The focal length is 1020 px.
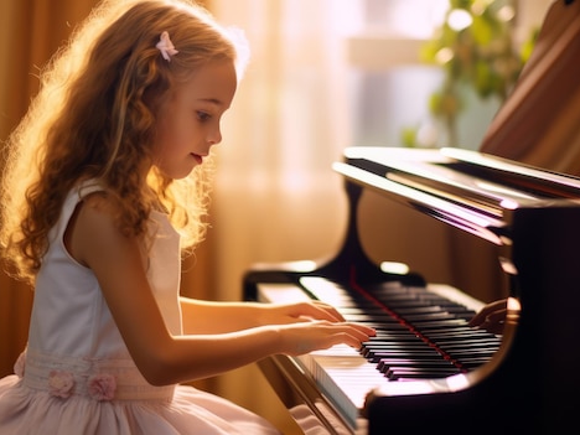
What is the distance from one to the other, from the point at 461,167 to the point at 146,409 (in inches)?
35.4

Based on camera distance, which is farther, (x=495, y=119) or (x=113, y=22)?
(x=495, y=119)

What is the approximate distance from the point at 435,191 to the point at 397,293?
456 millimetres

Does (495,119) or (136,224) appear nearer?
(136,224)

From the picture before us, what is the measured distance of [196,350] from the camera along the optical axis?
1.64m

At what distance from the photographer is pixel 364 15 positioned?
3559 mm

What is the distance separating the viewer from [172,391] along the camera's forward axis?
180cm

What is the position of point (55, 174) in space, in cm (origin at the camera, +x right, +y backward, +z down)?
(-41, -178, -8)

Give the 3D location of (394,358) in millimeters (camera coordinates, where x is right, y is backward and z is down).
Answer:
(171, -1652, 230)

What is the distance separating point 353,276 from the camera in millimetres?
2393

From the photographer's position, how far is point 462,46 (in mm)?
3310

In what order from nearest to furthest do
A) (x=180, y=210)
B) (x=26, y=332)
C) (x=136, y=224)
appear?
(x=136, y=224) → (x=180, y=210) → (x=26, y=332)

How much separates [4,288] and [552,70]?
1.83m

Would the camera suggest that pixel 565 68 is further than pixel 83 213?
Yes

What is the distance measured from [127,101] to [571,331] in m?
0.84

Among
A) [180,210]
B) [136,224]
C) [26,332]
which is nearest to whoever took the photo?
[136,224]

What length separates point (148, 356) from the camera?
159 centimetres

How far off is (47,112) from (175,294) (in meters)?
0.43

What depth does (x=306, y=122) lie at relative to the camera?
129 inches

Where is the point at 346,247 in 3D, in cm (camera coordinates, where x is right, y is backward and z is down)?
(13, -240, 7)

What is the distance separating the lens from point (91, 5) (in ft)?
10.2

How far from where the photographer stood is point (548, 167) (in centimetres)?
201

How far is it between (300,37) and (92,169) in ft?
5.26
